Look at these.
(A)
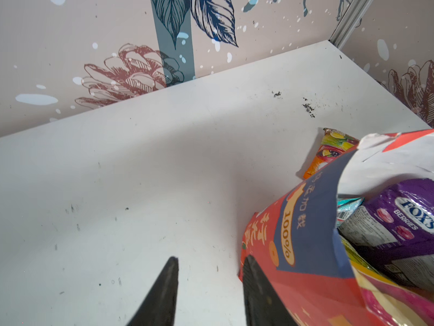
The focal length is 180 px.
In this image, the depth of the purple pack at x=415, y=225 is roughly 20.7 centimetres.
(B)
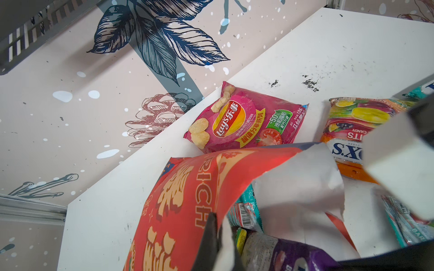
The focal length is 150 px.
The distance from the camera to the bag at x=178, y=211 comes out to 12.6 centimetres.
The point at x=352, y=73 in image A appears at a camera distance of 59.3 centimetres.
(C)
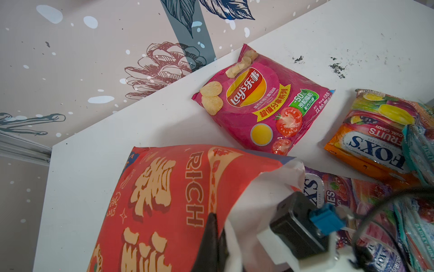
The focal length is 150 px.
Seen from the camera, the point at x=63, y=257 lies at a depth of 33.6 centimetres.
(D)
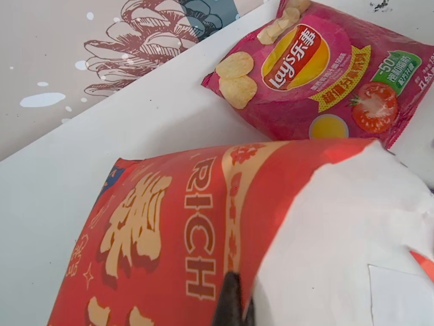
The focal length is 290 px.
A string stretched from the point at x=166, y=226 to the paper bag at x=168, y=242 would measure 0.8 centimetres.
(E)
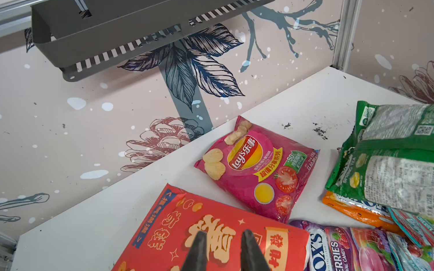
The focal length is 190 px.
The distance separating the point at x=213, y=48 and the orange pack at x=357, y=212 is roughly 48.8 centimetres.
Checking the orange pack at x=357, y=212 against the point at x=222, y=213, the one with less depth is the point at x=222, y=213.
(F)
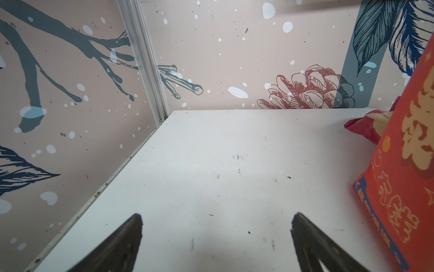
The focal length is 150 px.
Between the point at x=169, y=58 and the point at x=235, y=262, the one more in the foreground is the point at x=235, y=262.
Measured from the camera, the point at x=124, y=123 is 41.2 centimetres away.
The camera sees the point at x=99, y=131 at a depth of 34.3 centimetres.
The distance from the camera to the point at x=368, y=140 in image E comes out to 23.1 centimetres.
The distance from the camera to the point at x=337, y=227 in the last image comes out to 19.2 centimetres.
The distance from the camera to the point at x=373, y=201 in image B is 23.8 centimetres.
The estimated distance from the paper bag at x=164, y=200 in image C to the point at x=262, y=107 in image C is 23.9 centimetres.
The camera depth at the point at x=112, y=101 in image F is 37.3 centimetres.
